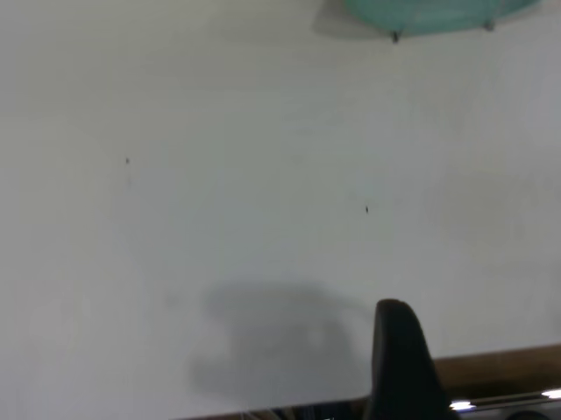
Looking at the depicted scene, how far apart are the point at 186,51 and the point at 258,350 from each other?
0.910ft

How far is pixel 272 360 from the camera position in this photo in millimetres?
455

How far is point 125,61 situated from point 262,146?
150 mm

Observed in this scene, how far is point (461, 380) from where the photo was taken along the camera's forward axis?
17.74 inches

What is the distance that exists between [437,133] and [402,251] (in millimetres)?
109

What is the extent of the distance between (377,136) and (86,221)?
0.269 metres

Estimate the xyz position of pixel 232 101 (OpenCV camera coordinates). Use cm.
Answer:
(-4.9, -10.4, 48.7)

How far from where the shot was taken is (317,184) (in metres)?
0.473

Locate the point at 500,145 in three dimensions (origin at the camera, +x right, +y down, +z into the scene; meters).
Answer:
(0.184, -0.061, 0.468)

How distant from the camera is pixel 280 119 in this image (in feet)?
1.583

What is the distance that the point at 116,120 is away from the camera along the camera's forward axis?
0.489 metres

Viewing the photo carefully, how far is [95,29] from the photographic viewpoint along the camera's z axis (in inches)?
19.75

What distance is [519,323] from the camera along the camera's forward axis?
448 millimetres

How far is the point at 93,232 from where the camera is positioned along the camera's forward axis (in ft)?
1.565

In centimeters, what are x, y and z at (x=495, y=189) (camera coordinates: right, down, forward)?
(17.9, -2.3, 46.3)

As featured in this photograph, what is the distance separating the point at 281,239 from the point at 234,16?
21.2cm

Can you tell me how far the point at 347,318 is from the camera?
0.456 metres

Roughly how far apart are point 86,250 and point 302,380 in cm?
21.9
